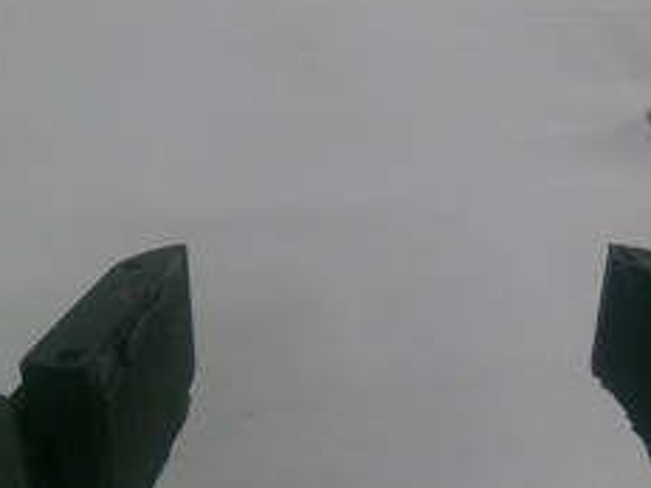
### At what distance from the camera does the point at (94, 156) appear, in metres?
0.204 m

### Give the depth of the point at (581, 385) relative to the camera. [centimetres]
17.4 cm

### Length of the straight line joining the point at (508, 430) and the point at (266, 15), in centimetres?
19.9 cm

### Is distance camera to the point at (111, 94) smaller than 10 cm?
No

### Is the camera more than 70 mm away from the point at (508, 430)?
Yes

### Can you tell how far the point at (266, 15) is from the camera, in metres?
0.270 m

